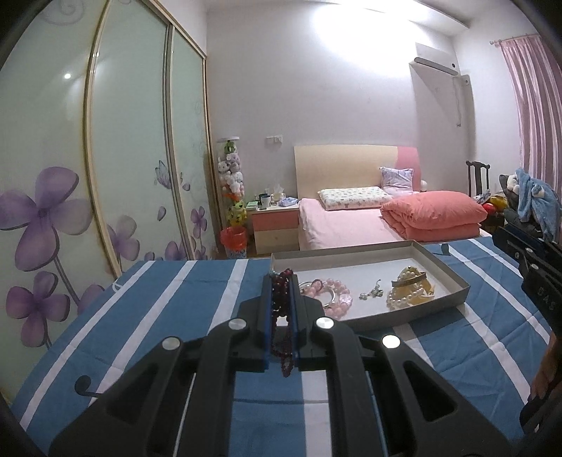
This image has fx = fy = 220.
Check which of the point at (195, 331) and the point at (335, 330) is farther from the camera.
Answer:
The point at (195, 331) is further away.
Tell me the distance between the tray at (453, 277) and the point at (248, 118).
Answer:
That's roughly 222.6 centimeters.
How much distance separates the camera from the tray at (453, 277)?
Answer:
28.3 centimeters, roughly.
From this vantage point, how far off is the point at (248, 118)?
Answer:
That's 202.6 centimeters.
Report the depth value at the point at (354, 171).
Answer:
About 211.1 centimeters.
